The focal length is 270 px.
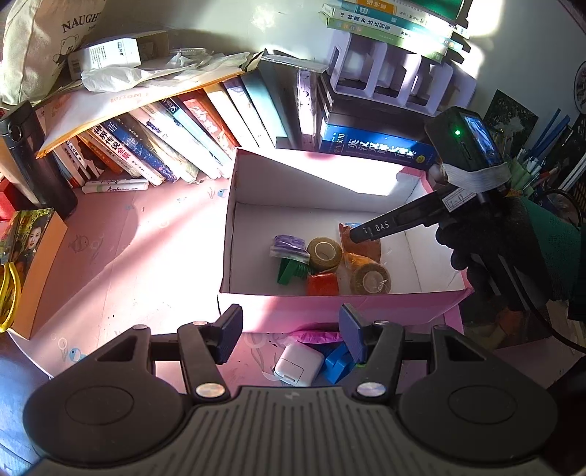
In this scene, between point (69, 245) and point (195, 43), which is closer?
point (69, 245)

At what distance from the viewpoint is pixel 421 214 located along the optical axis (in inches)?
7.83

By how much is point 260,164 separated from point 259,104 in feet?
0.294

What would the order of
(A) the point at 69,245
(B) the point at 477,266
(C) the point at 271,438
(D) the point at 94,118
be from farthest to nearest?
1. (A) the point at 69,245
2. (D) the point at 94,118
3. (B) the point at 477,266
4. (C) the point at 271,438

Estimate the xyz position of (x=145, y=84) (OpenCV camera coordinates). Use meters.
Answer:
(-0.186, -0.205, 0.272)

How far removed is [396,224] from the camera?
8.42 inches

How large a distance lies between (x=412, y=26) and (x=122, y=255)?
0.542 metres

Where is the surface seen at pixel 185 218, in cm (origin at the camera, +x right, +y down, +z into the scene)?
(-15.9, -3.8, 39.1)

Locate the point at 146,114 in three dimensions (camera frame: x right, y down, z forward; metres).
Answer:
(-0.211, -0.189, 0.329)

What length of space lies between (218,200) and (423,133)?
35.7cm

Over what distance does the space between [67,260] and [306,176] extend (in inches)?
15.23

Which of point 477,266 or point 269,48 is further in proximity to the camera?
point 269,48

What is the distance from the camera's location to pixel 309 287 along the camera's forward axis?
334 millimetres

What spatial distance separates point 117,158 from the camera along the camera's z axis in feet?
1.247

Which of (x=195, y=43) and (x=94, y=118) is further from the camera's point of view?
(x=195, y=43)

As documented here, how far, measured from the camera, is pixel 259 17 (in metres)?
0.344

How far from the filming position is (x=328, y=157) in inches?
13.89

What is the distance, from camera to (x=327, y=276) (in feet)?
1.110

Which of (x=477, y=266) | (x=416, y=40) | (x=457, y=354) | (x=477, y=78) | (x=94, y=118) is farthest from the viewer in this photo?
(x=477, y=78)

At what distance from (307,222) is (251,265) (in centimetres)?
11.5

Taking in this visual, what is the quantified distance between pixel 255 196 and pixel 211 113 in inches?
5.63

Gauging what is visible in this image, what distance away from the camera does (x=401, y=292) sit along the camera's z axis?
0.372 m

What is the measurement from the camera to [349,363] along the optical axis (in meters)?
0.275
